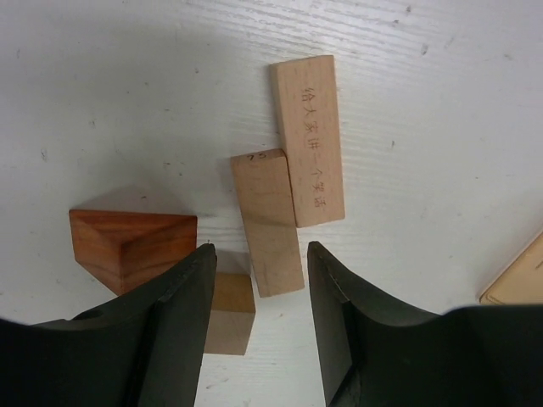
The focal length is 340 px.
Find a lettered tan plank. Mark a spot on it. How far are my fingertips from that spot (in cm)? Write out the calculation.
Where the fingertips would meet: at (261, 249), depth ≈ 14.9 cm
Lettered tan plank: at (302, 82), depth ≈ 13.5 cm
Forward = object depth − fingertip depth = 13.5 − 14.9 = -1.4 cm
Right of the fingertips ≈ 1.7 cm
Down from the fingertips ≈ -6.9 cm
Distance = √(forward² + right² + down²) = √((-1.4)² + 1.7² + (-6.9)²) = 7.2 cm
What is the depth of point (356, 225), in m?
0.184
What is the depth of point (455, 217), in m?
0.192
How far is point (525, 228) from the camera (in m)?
0.204
